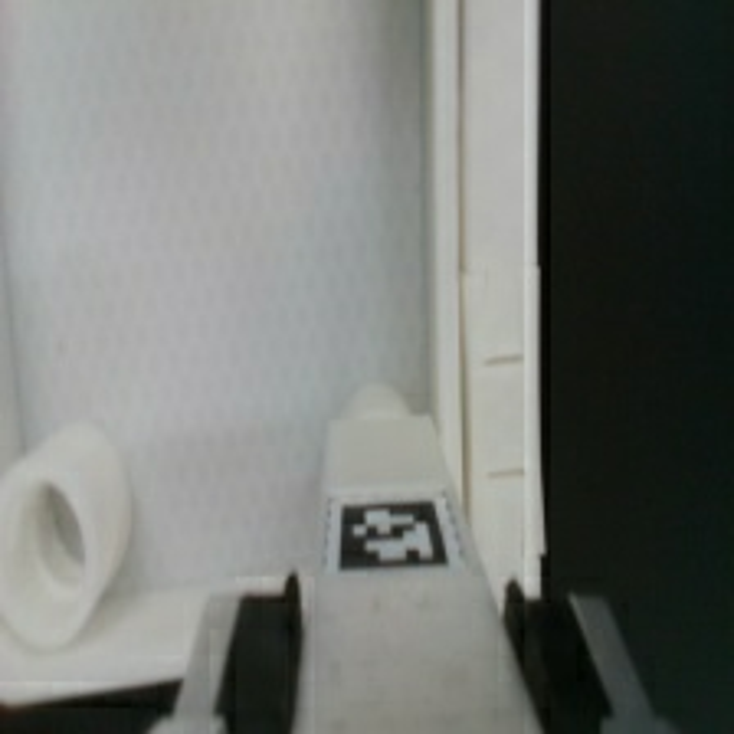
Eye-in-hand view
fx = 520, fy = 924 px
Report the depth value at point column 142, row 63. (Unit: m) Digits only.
0.165
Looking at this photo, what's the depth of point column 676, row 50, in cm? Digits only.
17.1
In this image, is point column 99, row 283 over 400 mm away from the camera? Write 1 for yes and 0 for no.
0
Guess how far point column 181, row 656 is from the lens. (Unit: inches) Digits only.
6.2
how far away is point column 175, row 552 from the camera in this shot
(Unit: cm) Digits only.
18.2
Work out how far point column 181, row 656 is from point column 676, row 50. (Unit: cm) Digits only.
19.2
